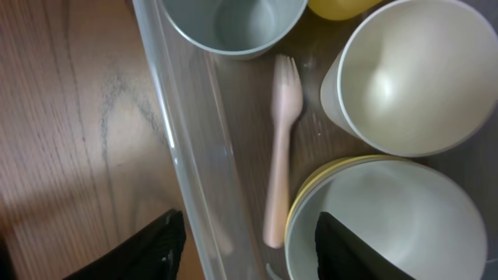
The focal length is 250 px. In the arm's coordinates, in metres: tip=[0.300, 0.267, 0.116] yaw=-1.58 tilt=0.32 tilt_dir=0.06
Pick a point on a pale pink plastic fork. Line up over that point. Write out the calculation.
Pale pink plastic fork: at (278, 148)
Going straight down, the gripper lands at: (250, 163)
Error right in the image ≈ 0.023 m
Error up in the image ≈ 0.015 m
Image right, in the arm's axes = (cos(yaw), sin(yaw)) = (cos(-1.58), sin(-1.58)) = (-0.009, -1.000)
Image up, in the arm's axes = (-sin(yaw), cos(yaw)) = (1.000, -0.009)
Move = error right × image right + error up × image up = 0.023 × (-0.009, -1.000) + 0.015 × (1.000, -0.009) = (0.015, -0.023) m
Goal = tip + move = (0.300, 0.267) + (0.015, -0.023) = (0.315, 0.244) m
Length of the move = √(0.015² + (-0.023)²) = 0.027 m
Already lined up (within 0.02 m)? 0.027 ≥ 0.02, so no
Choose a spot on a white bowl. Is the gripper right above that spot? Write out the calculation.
White bowl: at (382, 222)
Going straight down, the gripper lands at: (250, 163)
Error right in the image ≈ 0.112 m
Error up in the image ≈ -0.048 m
Image right, in the arm's axes = (cos(yaw), sin(yaw)) = (cos(-1.58), sin(-1.58)) = (-0.009, -1.000)
Image up, in the arm's axes = (-sin(yaw), cos(yaw)) = (1.000, -0.009)
Move = error right × image right + error up × image up = 0.112 × (-0.009, -1.000) + (-0.048) × (1.000, -0.009) = (-0.049, -0.112) m
Goal = tip + move = (0.300, 0.267) + (-0.049, -0.112) = (0.251, 0.155) m
Length of the move = √((-0.049)² + (-0.112)²) = 0.122 m
Lined up (within 0.02 m)? 0.122 ≥ 0.02, so no
